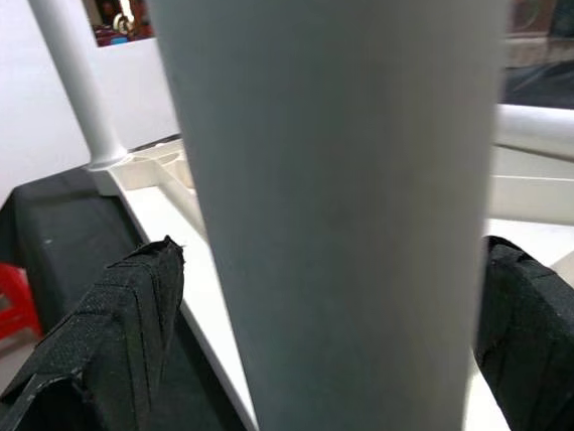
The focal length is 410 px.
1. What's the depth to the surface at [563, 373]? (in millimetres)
66mm
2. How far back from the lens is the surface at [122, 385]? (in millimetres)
67mm
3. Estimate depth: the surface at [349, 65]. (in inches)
2in
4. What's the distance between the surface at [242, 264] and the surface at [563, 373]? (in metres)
0.05m
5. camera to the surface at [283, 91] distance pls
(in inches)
2in
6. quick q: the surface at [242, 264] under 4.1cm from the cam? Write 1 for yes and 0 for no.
0
